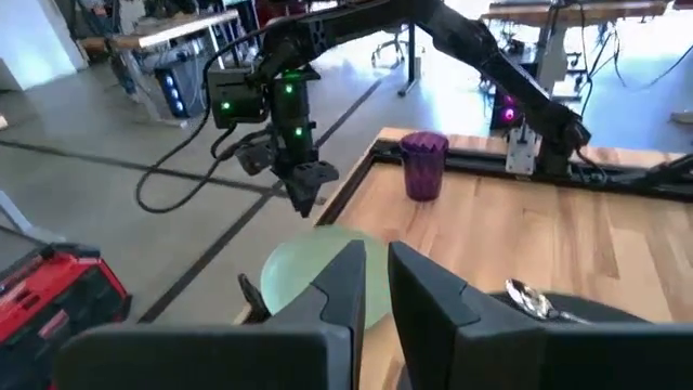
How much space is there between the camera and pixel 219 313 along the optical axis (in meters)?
1.519

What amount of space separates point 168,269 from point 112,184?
123.9 centimetres

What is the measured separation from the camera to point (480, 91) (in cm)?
318.0

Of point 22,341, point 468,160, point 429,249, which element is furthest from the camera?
point 22,341

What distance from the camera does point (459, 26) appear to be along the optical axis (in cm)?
49.0

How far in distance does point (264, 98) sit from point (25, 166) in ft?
12.086

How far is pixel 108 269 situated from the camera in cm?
146.2

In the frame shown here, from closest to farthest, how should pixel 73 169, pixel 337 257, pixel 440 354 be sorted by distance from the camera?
pixel 440 354, pixel 337 257, pixel 73 169

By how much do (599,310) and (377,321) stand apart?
0.978ft

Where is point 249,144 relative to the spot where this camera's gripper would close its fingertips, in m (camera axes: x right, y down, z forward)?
(-0.150, -0.094, 0.381)

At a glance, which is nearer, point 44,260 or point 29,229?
point 44,260

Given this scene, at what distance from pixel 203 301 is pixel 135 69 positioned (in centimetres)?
267.1

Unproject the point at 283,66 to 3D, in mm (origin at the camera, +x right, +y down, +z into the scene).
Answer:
(-87, -172, 458)

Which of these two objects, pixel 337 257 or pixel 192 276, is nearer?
pixel 337 257

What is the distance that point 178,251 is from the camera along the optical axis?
1.886 meters

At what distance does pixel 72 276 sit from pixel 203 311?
0.505 meters

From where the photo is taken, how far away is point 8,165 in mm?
3061

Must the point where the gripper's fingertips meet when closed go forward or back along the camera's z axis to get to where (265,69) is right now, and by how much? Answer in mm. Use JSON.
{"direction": "forward", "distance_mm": 349}

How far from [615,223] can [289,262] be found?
55.9 cm

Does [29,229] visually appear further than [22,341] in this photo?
Yes

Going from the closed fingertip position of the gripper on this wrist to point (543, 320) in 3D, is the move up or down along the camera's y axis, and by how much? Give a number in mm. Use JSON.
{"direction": "down", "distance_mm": 140}

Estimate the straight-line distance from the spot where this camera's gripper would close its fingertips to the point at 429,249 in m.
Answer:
0.504

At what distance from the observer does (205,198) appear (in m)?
2.304

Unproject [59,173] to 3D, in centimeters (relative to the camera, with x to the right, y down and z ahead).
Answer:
(-236.4, -19.6, 282.0)

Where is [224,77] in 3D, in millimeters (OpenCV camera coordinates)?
(-166, -160, 464)

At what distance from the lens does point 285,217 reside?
6.709ft

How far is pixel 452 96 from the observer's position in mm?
3154
